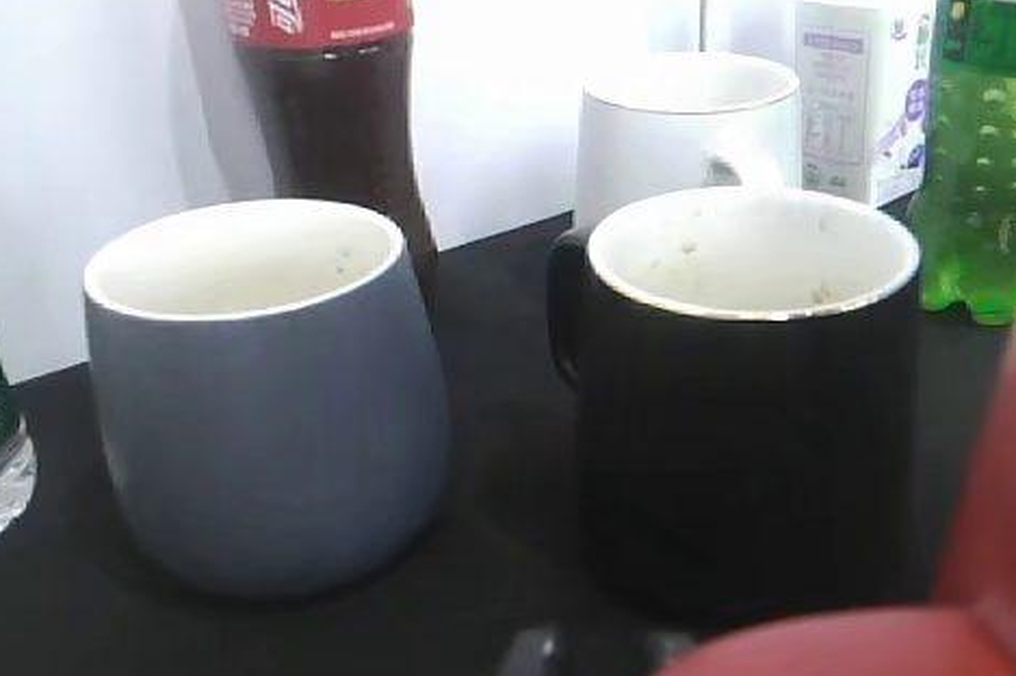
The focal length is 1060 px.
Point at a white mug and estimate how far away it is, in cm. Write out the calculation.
Location: (687, 126)
Edges: (579, 140), (800, 140)
Size in the image = 800 − 579 = 221 px
Real size ≈ 8.0 cm
Depth = focal length × real size / size in the image = 1060 × 8.0 / 221 = 38.4 cm
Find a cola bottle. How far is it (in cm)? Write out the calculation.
Location: (328, 72)
Edges: (259, 126), (410, 112)
Size in the image = √((410 − 259)² + (126 − 112)²) = 152 px
Real size ≈ 5.1 cm
Depth = focal length × real size / size in the image = 1060 × 5.1 / 152 = 35.6 cm
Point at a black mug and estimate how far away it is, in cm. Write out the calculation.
Location: (752, 406)
Edges: (579, 406), (913, 406)
Size in the image = 913 − 579 = 334 px
Real size ≈ 8.0 cm
Depth = focal length × real size / size in the image = 1060 × 8.0 / 334 = 25.4 cm
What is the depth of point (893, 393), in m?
0.246
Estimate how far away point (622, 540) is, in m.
0.260
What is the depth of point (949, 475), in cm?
31.1
